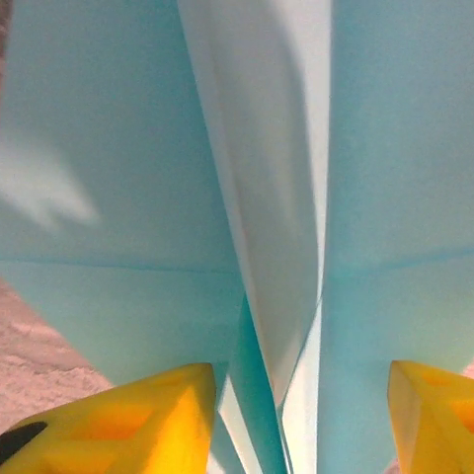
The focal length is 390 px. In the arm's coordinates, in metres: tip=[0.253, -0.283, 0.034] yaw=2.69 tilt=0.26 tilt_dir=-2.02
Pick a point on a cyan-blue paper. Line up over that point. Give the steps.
Cyan-blue paper: at (339, 162)
Where the gripper would land: (299, 357)
Gap right in the picture: about 0.010 m
Gap up in the picture: about 0.053 m
Picture right, in the arm's axes = (cos(yaw), sin(yaw)) = (cos(2.69), sin(2.69)) = (-0.900, 0.436)
Picture up, in the arm's axes = (-sin(yaw), cos(yaw)) = (-0.436, -0.900)
Move = gap right * picture right + gap up * picture up = 0.010 * (-0.900, 0.436) + 0.053 * (-0.436, -0.900) = (-0.032, -0.043) m
New position = tip + move = (0.253, -0.283) + (-0.032, -0.043) = (0.221, -0.326) m
Length of the move = sqrt((-0.032)^2 + (-0.043)^2) = 0.054 m
Lined up already (within 0.02 m)? 0.054 >= 0.02, so no
